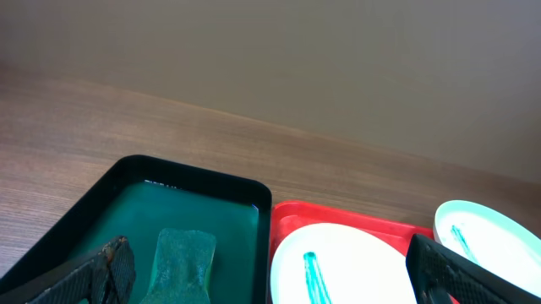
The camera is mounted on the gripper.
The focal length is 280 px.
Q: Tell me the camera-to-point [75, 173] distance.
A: ~33.6 centimeters
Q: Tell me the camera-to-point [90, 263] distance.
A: ~7.4 centimeters
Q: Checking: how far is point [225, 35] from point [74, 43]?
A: ~29.0 centimeters
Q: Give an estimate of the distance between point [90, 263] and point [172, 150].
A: ~37.4 centimeters
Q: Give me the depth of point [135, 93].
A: ~57.1 centimeters
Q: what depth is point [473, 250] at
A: ~37.9 centimeters
